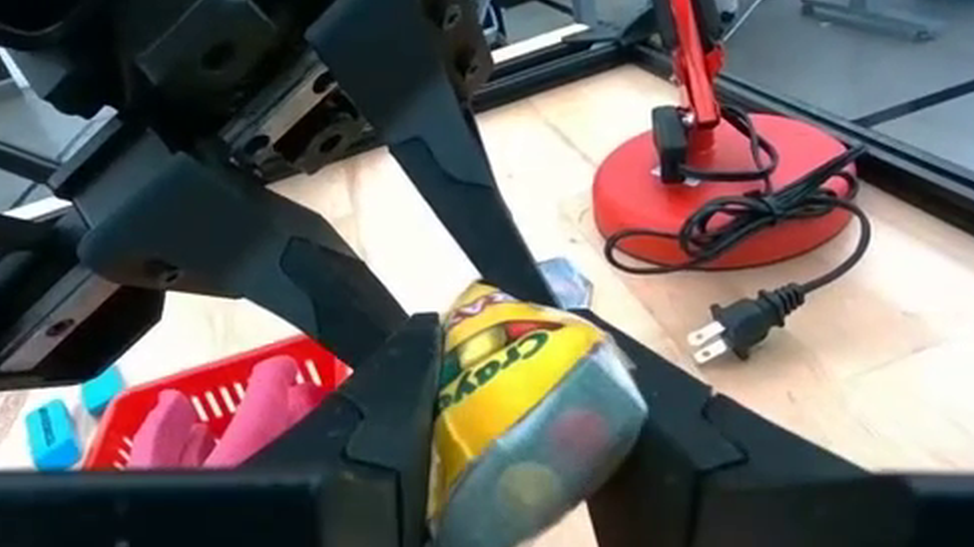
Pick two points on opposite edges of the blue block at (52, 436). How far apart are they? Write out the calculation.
True size ~ 2.7 cm
Endpoints: (28, 445), (75, 429)
Apparent size = sqrt((75 - 28)**2 + (445 - 429)**2) = 50 px
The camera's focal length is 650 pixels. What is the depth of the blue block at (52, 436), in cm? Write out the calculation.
Distance from the camera = focal length * true size / apparent size = 650 * 2.7 / 50 = 35.1 cm
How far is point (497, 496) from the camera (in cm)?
6.5
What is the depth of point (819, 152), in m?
0.36
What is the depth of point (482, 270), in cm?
11.5
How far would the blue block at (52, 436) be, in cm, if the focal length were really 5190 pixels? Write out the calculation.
Distance from the camera = focal length * true size / apparent size = 5190 * 2.7 / 50 = 280.3 cm
